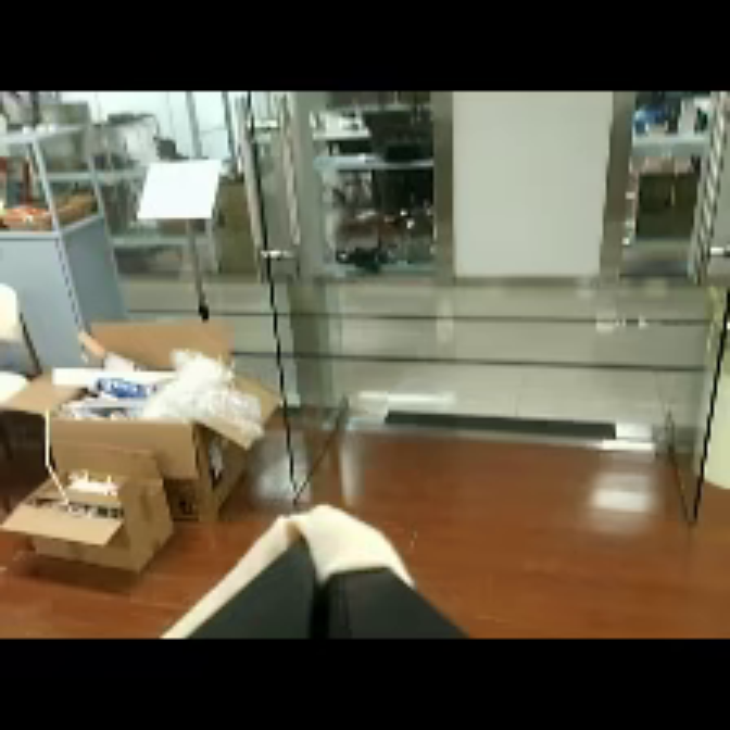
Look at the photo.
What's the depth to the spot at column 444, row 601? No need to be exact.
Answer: I'd estimate 98 centimetres.
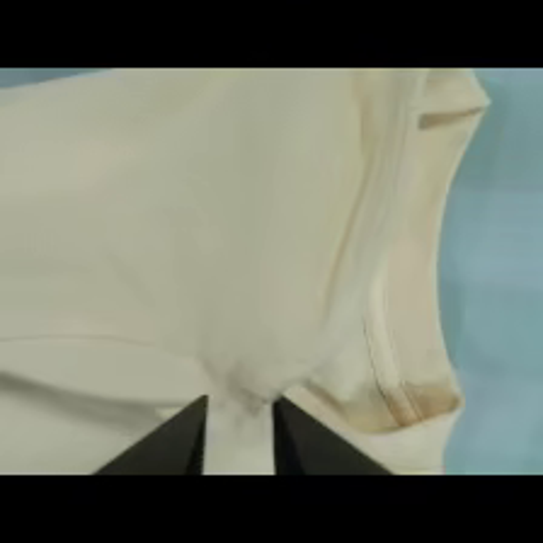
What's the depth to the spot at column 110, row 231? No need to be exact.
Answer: I'd estimate 27 centimetres.
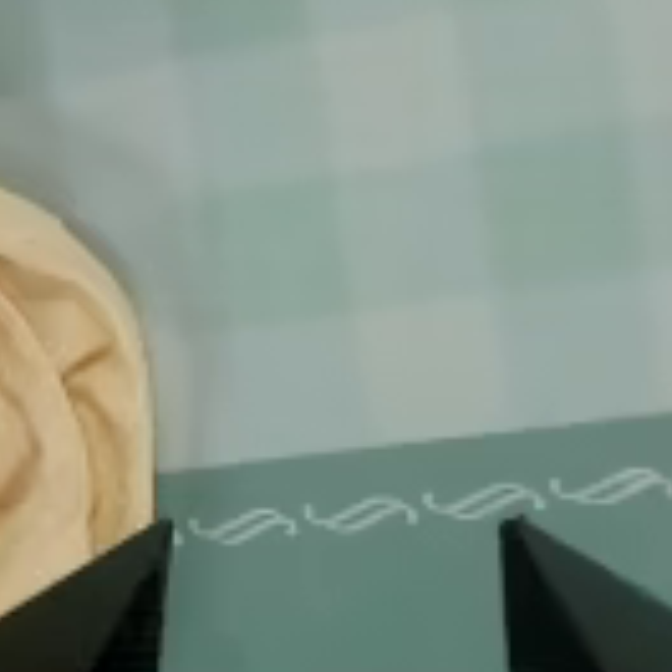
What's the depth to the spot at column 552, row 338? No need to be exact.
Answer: I'd estimate 33 centimetres.
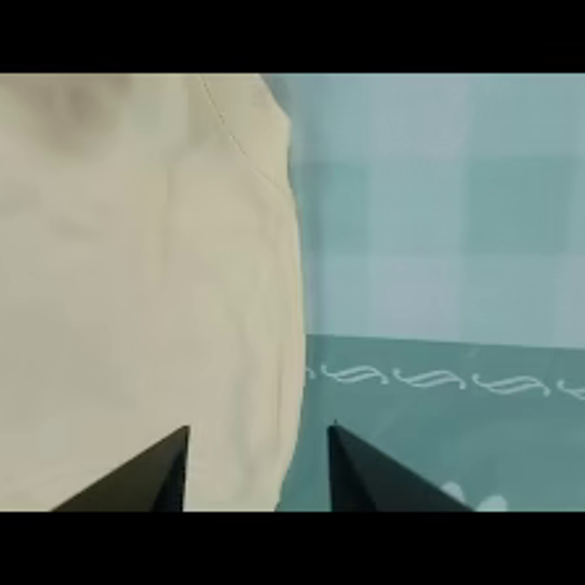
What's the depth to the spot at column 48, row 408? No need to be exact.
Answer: I'd estimate 36 centimetres.
